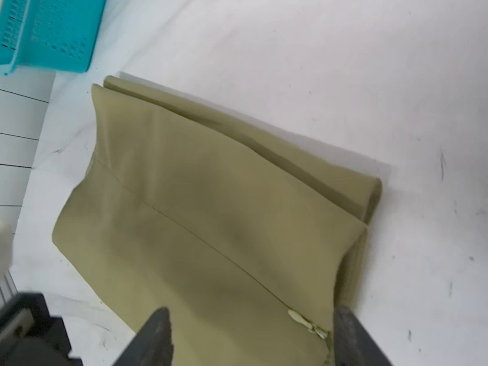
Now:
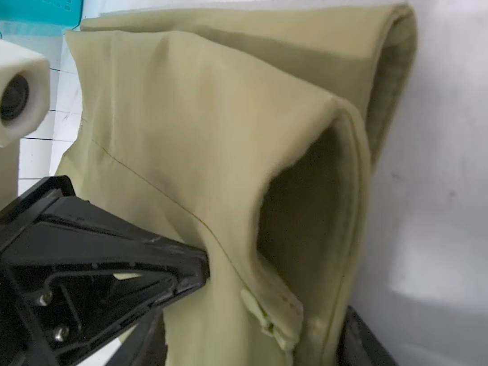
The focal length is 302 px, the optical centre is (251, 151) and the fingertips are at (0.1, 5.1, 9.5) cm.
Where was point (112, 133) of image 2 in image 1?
[150, 187]
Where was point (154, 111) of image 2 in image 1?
[205, 188]
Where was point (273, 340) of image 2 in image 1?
[316, 335]
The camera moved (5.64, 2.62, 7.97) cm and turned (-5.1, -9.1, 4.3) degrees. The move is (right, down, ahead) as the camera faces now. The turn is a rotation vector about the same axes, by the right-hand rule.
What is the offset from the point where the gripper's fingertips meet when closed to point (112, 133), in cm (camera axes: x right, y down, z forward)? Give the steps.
Same point in image 1: (150, 187)
Lens distortion: small
With the camera's turn undone = (150, 187) rotated by (5.1, 9.1, -4.3) degrees = (203, 164)
Shift in x = 203 − 112 = 91 px
Pixels from centre = 203 − 251 = -48 px
Depth = (focal length × move right − pixels from centre × move ahead) / shift = (302 × 5.64 − (-48) × 7.97) / 91 = (1703.28 − (-382.56)) / 91 = 2085.84 / 91 = 22.9 cm
Right of the camera = (x − centre x) × depth / focal length = (112 − 251) × 22.9 / 302 = -10.5 cm
Down from the camera = (y − centre y) × depth / focal length = (133 − 151) × 22.9 / 302 = -1.4 cm
Offset = (right, down, depth) − fingertips = (-10.5, -1.4, 22.9) − (0.1, 5.1, 9.5) = (-10.6, -6.5, 13.4) cm
Between the fingers? no
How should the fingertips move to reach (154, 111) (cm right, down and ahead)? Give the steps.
Same point in image 1: (205, 188)
Lens distortion: small
With the camera's turn undone = (205, 188) rotated by (5.1, 9.1, -4.3) degrees = (255, 162)
Shift in x = 255 − 154 = 101 px
Pixels from centre = 255 − 251 = 4 px
Depth = (focal length × move right − pixels from centre × move ahead) / shift = (302 × 5.64 − 4 × 7.97) / 101 = (1703.28 − 31.88) / 101 = 1671.4 / 101 = 16.5 cm
Right of the camera = (x − centre x) × depth / focal length = (154 − 251) × 16.5 / 302 = -5.3 cm
Down from the camera = (y − centre y) × depth / focal length = (111 − 151) × 16.5 / 302 = -2.2 cm
Offset = (right, down, depth) − fingertips = (-5.3, -2.2, 16.5) − (0.1, 5.1, 9.5) = (-5.4, -7.3, 7.0) cm
Between the fingers? no
